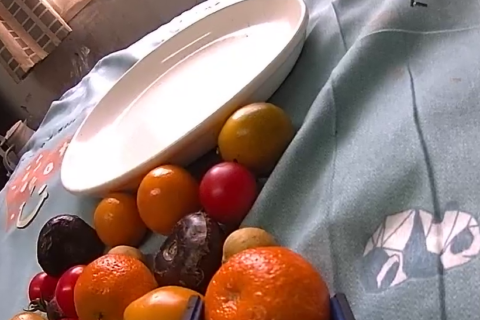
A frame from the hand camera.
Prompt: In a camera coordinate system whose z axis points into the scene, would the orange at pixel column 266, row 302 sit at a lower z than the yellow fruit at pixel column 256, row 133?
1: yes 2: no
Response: 1

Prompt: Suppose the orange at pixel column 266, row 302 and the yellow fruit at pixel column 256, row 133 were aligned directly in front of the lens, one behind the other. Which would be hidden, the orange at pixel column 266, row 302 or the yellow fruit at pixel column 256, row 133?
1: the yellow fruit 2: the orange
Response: 1

